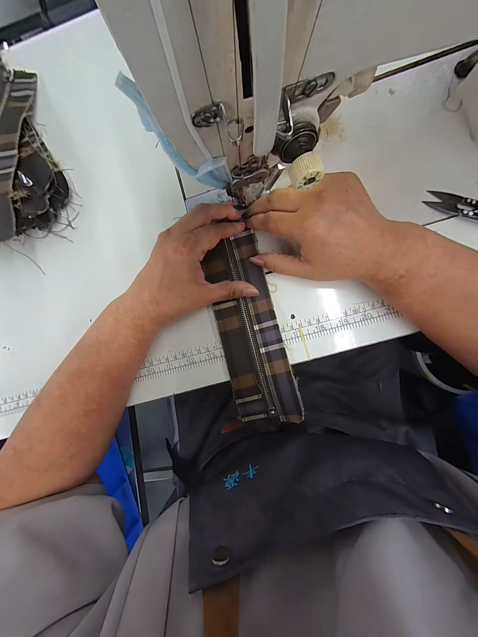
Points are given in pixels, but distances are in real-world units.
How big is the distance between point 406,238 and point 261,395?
20.6 cm

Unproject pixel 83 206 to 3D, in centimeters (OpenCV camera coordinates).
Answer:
(-20.0, -14.5, 29.1)

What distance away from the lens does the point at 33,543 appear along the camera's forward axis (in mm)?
164

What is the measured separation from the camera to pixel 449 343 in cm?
21.3

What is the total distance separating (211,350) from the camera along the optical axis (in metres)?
0.261

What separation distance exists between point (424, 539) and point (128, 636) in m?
0.213

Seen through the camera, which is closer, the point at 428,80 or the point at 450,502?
the point at 450,502

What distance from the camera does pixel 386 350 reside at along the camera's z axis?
1.356ft

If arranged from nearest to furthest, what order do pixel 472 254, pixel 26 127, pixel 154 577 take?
pixel 154 577
pixel 472 254
pixel 26 127

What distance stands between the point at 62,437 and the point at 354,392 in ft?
1.330

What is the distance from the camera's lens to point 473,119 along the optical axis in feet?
0.777

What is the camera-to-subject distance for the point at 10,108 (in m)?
0.291

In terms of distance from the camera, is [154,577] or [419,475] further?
[419,475]

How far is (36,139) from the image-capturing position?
11.51 inches

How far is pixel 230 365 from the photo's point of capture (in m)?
0.252

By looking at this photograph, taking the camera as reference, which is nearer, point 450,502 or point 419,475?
point 450,502

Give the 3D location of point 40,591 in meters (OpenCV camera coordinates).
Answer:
(-0.132, 0.182, 0.150)

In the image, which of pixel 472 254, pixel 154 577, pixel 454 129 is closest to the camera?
pixel 154 577

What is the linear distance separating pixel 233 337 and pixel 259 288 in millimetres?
63

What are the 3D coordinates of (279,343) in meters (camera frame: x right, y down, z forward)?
(0.044, 0.027, 0.248)

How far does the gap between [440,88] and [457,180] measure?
0.351 feet

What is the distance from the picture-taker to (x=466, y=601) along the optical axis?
145 mm

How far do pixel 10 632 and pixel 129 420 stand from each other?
0.432m
